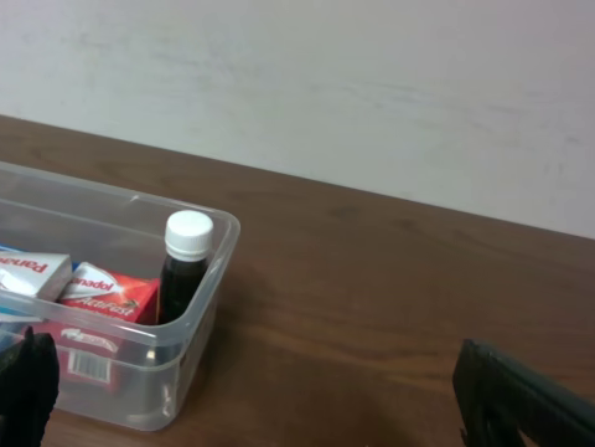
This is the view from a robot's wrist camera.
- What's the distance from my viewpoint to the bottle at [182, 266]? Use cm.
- It's 24.8 cm away.
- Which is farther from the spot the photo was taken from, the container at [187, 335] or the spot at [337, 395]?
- The spot at [337, 395], I'd say.
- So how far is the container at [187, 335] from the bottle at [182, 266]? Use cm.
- ~5.3 cm
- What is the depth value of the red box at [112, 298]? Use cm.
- Maybe 28.5 cm.
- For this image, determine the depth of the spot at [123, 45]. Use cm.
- The depth is 56.7 cm.
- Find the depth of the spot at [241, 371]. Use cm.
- Around 29.9 cm.
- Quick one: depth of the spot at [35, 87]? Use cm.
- Roughly 61.5 cm from the viewpoint.
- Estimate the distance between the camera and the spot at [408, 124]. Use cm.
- The depth is 57.9 cm.
